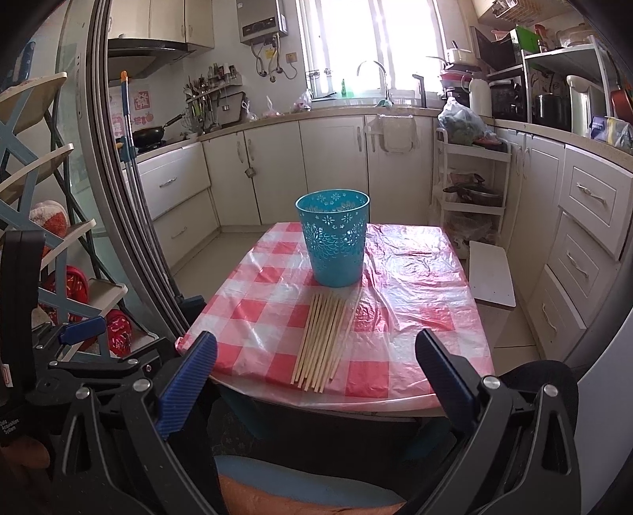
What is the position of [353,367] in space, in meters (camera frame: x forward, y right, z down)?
(0.332, 0.053, 0.147)

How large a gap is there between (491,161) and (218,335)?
1.518 m

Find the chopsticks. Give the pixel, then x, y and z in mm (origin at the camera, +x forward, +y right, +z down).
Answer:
(326, 339), at (385, 17, 119)

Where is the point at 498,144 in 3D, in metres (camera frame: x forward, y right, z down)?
(0.822, 0.881, -0.587)

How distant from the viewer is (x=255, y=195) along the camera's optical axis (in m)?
1.708

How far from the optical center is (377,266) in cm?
53.9

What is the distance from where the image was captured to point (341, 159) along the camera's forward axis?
1.435m

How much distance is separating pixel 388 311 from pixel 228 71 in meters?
2.308

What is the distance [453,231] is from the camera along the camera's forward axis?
1182 millimetres

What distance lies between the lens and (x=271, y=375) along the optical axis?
333 millimetres

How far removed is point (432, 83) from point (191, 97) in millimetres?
2126

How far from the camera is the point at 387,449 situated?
0.567 m

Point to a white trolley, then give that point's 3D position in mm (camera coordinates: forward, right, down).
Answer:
(473, 208), at (1020, 792, -291)

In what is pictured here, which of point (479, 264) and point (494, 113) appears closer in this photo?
point (479, 264)

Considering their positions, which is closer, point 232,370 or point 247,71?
point 232,370

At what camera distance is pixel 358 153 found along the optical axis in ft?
4.556

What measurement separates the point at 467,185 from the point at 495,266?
1.788ft

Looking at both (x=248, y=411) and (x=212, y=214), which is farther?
(x=212, y=214)

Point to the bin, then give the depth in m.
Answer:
(334,238), 0.424 m

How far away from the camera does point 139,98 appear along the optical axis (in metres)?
1.292
